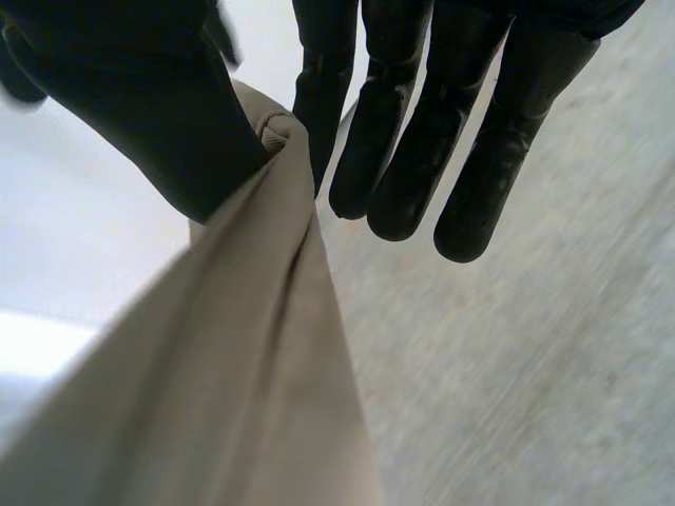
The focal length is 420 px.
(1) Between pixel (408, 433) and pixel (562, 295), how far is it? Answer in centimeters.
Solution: 30.0 centimeters
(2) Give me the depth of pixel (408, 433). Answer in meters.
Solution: 0.620 meters
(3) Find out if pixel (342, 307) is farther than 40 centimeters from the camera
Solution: yes
